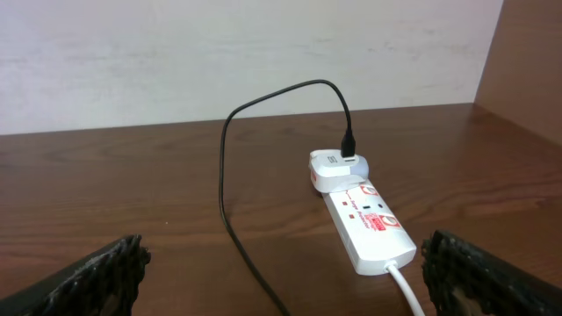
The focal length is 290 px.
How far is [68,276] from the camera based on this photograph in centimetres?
6.7

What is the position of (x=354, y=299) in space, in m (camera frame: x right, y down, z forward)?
(0.068, 0.128, 0.253)

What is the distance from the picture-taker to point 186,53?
537 mm

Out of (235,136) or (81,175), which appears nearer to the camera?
(81,175)

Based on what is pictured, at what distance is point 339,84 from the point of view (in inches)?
24.09

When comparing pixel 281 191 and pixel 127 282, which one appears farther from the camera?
pixel 281 191

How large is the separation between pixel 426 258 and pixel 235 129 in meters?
0.505

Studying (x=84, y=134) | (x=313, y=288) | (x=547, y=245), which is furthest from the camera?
(x=84, y=134)

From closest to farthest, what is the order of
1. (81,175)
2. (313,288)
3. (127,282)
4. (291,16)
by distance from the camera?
(127,282) < (313,288) < (81,175) < (291,16)

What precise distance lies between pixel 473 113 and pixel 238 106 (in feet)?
1.651

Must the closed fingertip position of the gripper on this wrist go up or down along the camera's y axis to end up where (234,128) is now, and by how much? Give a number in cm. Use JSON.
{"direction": "up", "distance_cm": 9.1}

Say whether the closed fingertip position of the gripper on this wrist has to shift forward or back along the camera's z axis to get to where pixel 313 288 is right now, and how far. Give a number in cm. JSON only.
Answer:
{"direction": "forward", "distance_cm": 17.0}

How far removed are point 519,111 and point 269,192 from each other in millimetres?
535

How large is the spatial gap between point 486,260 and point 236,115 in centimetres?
57.4

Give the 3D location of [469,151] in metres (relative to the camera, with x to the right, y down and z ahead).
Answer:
(0.317, -0.009, 0.469)

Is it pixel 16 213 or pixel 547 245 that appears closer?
pixel 547 245

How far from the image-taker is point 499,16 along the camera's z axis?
1.900 feet

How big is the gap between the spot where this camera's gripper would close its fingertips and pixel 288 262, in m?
0.209

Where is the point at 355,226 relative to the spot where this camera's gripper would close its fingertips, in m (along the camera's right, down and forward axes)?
(0.080, 0.038, 0.203)

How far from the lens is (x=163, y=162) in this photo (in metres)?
0.467

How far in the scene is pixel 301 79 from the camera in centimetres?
59.5

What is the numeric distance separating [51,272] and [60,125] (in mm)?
392

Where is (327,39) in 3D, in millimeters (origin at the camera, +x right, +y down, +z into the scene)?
(96, -233, 562)

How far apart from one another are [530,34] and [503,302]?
2.201 ft

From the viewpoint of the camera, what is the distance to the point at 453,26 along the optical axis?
58.1 cm

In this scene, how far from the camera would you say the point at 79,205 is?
0.381 metres

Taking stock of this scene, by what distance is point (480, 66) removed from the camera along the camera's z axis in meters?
0.631
